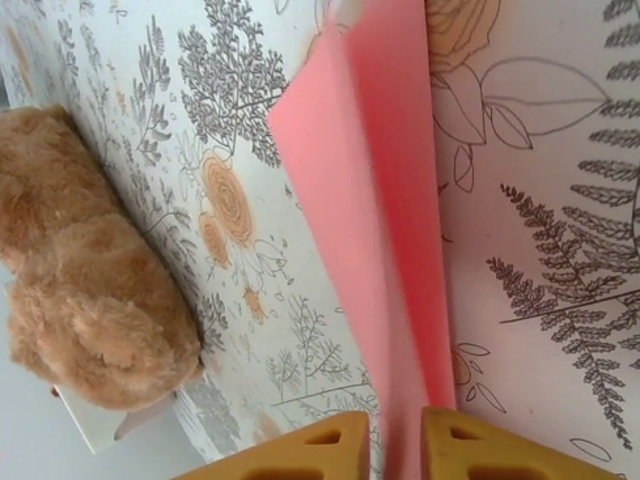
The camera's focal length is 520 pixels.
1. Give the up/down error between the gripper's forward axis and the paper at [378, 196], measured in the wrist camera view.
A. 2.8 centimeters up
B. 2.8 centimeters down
A.
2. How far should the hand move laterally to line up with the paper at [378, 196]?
0.4 centimeters to the left
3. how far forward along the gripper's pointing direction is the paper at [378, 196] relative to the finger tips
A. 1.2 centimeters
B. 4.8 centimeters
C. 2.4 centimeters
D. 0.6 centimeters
B.
